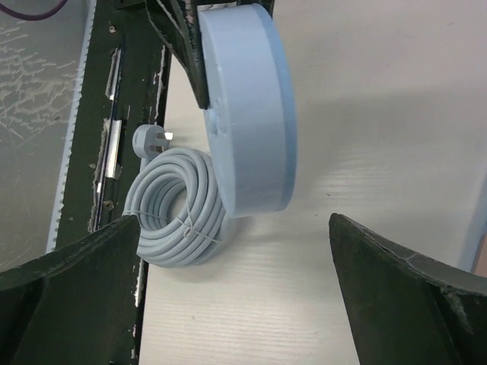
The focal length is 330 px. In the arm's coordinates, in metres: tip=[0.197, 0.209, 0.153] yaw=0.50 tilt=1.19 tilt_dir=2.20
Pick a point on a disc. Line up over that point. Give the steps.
Disc: at (249, 115)
Where the gripper would land: (285, 248)
Gap right in the picture: about 0.017 m (measured parallel to the ground, though from here the point appears left of the landing spot)
Gap up in the picture: about 0.034 m
Picture right, in the arm's axes = (cos(yaw), sin(yaw)) = (cos(0.50), sin(0.50)) = (0.878, 0.479)
Picture up, in the arm's axes = (-sin(yaw), cos(yaw)) = (-0.479, 0.878)
Move = gap right * picture right + gap up * picture up = 0.017 * (0.878, 0.479) + 0.034 * (-0.479, 0.878) = (-0.001, 0.038) m
Target = tip + move = (0.197, 0.209) + (-0.001, 0.038) = (0.196, 0.247) m
Distance to move = sqrt((-0.001)^2 + 0.038^2) = 0.038 m
Already lined up (within 0.02 m)? 0.038 >= 0.02, so no
